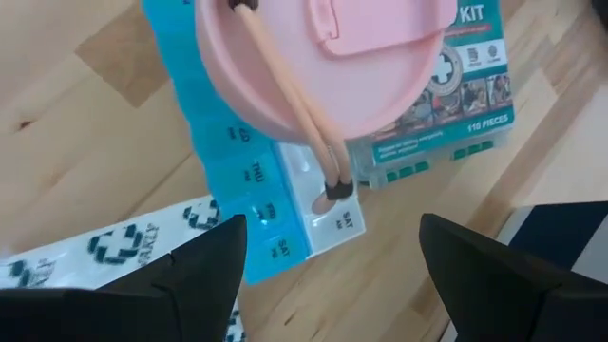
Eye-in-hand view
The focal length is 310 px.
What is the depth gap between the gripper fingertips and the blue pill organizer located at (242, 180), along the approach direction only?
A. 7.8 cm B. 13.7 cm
A

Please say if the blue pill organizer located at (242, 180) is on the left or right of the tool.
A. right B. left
B

